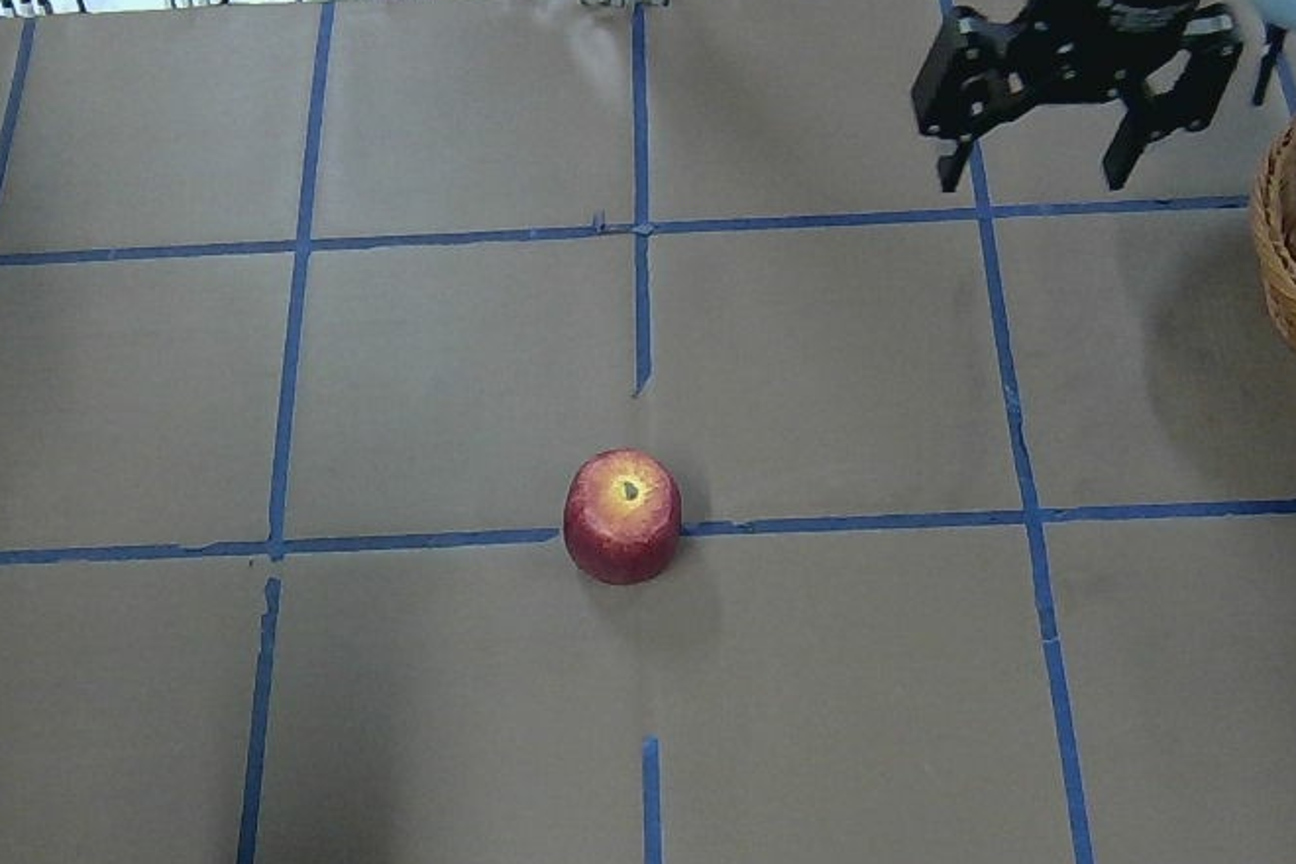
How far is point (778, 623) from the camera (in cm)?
85.5
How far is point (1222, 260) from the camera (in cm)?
94.6
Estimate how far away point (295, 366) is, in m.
0.948
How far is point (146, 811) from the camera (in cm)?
82.8
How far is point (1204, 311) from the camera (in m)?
0.928
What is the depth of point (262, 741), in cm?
84.0
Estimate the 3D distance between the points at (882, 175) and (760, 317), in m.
0.149
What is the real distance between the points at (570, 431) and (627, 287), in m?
0.119
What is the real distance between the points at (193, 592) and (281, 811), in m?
0.163
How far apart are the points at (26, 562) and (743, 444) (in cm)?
47.8
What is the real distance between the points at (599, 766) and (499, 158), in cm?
46.6
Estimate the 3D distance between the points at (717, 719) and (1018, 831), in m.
0.185
